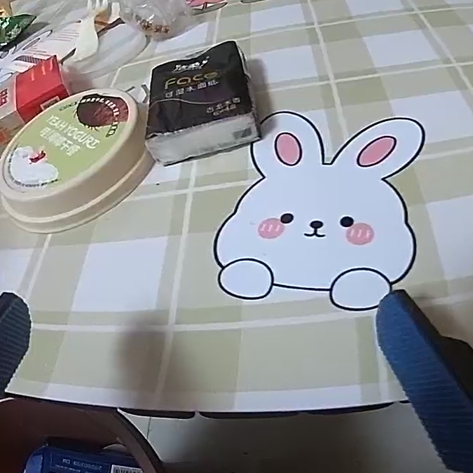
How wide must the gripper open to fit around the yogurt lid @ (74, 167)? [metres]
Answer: 0.080 metres
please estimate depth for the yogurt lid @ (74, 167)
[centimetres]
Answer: 18.4 centimetres
